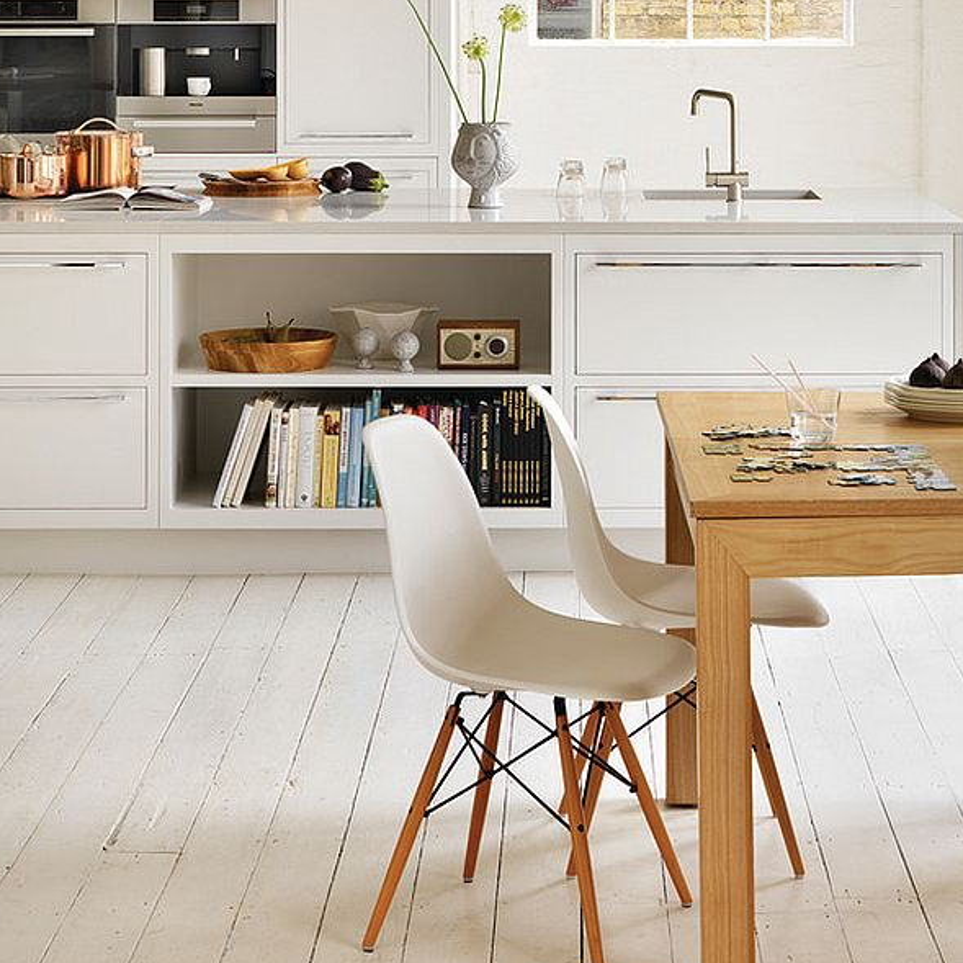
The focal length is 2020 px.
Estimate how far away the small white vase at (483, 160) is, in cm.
573.4
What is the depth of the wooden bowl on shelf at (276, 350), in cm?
541.4
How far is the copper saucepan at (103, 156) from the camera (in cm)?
587.1
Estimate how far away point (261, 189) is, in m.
6.039
